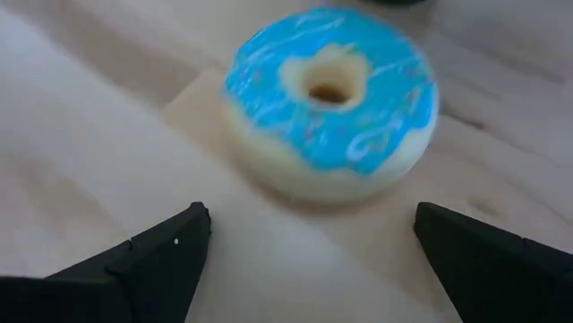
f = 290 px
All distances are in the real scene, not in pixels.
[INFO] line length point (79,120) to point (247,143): 0.088 meters
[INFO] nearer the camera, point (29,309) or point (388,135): point (29,309)
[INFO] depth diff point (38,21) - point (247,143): 0.062 meters
